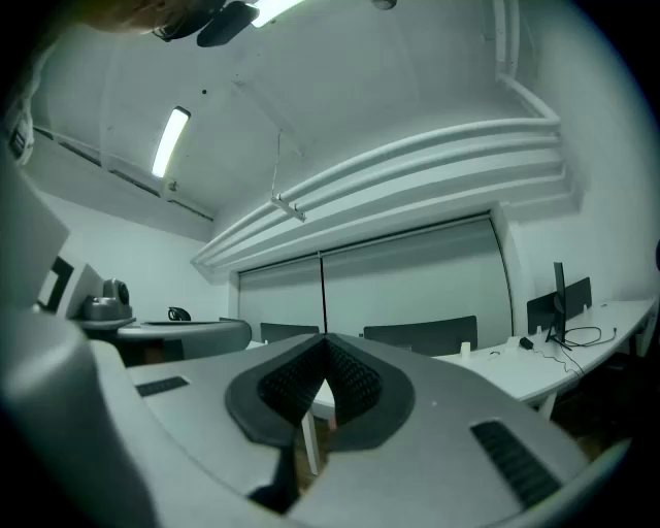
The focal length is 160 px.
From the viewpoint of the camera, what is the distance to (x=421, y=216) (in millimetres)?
1117

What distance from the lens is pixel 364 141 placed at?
143.6 centimetres

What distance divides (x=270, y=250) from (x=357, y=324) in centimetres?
139.2

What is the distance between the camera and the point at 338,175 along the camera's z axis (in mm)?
964

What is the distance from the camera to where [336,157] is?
158.2 cm

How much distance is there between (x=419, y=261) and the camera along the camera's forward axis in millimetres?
1246

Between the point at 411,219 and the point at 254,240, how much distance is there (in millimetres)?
1883

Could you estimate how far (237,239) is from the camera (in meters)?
1.795

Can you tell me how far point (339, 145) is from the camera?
1.594m

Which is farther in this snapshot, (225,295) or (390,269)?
(225,295)

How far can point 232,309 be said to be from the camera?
2.332m

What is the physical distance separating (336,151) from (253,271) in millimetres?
2118

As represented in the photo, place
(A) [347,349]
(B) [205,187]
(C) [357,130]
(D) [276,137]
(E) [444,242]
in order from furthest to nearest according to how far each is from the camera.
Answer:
(B) [205,187], (D) [276,137], (C) [357,130], (E) [444,242], (A) [347,349]

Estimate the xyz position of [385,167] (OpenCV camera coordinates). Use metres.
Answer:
(0.493, -0.820, 1.221)

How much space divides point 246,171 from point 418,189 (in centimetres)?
252.5

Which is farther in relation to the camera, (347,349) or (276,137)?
(276,137)

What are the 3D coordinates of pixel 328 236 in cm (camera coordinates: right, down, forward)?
(-1.2, -23.0, 152.2)
